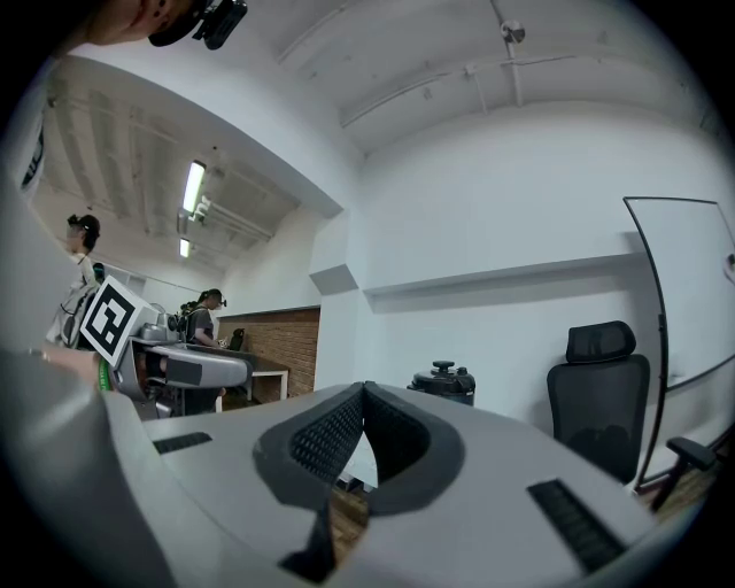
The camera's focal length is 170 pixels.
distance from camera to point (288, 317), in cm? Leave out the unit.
194.3

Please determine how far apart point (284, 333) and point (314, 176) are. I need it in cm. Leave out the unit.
167.8

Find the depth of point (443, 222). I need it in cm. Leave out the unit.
94.8

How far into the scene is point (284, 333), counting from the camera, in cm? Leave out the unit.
192.6

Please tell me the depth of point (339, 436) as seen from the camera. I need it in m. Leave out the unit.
0.078

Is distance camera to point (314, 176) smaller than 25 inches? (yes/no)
no

